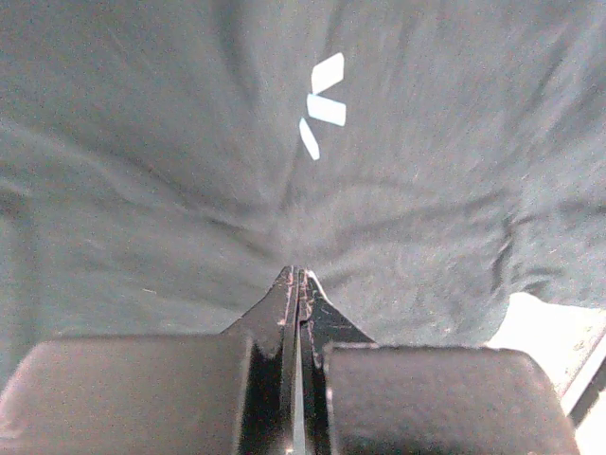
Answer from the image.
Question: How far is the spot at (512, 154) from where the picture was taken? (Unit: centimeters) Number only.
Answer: 18.0

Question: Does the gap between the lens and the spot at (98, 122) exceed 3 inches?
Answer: yep

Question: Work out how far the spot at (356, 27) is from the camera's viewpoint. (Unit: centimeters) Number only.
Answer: 14.8

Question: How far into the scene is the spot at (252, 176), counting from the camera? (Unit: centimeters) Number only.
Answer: 16.5

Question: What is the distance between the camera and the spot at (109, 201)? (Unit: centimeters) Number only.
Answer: 16.0

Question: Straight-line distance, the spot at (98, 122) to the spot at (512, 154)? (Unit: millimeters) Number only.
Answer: 189

